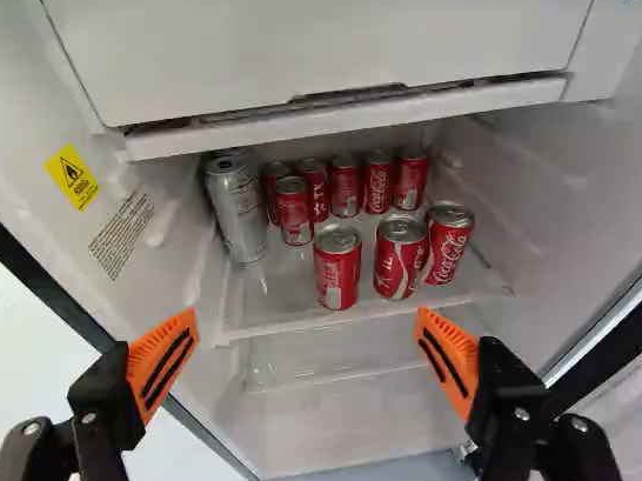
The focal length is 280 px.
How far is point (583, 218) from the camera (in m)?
0.260
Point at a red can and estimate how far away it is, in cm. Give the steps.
Position in the image: (338, 246)
Endpoints: (315, 267), (360, 267)
Span in the image = 360 - 315 = 45 px
True span ≈ 5.2 cm
Depth = focal length * true span / span in the image = 280 * 5.2 / 45 = 32.4 cm
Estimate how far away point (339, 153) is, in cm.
49.7
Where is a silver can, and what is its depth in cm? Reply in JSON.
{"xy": [233, 188], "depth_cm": 37.1}
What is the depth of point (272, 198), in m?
0.466
